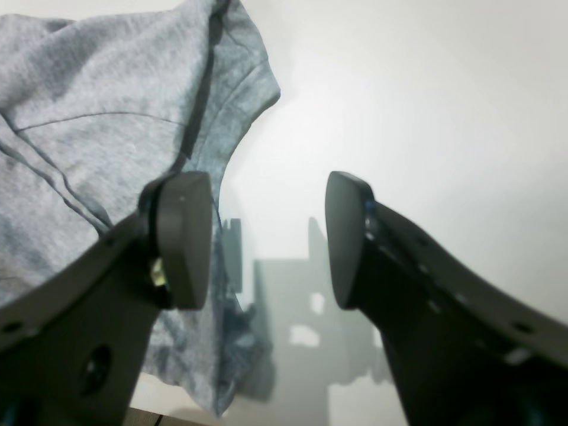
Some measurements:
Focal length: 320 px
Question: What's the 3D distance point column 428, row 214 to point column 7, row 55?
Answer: ~10.9 inches

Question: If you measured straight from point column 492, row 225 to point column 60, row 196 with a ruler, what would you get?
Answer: ~10.2 inches

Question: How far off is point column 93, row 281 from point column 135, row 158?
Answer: ~5.2 inches

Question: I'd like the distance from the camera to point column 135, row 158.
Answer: ~7.1 inches

